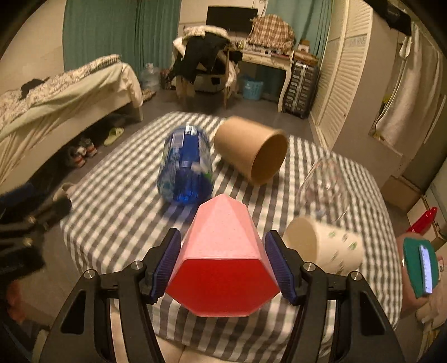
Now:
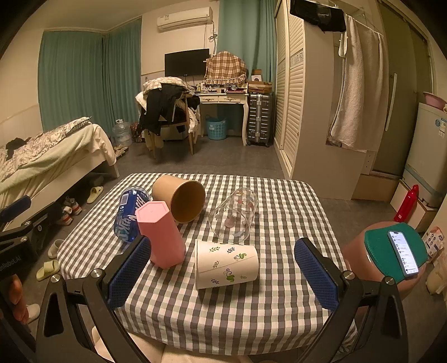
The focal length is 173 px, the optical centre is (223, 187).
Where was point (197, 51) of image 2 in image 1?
[244, 9]
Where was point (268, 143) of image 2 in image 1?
[303, 115]
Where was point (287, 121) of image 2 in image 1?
[330, 100]
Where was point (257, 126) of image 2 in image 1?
[296, 96]
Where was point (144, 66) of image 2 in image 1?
[183, 15]
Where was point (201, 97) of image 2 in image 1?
[243, 54]
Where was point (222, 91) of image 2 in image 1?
[266, 52]
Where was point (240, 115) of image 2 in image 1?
[279, 80]
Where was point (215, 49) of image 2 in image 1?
[264, 11]
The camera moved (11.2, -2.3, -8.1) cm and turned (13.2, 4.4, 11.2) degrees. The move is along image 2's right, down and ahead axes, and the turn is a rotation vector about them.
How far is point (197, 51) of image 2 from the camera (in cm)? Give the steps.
In image 1: (244, 9)
Lens distortion: too large to triangulate
Depth by eye ≈ 200.1 cm
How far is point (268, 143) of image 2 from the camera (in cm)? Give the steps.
In image 1: (303, 115)
Lens distortion: too large to triangulate
Depth by eye ≈ 230.7 cm
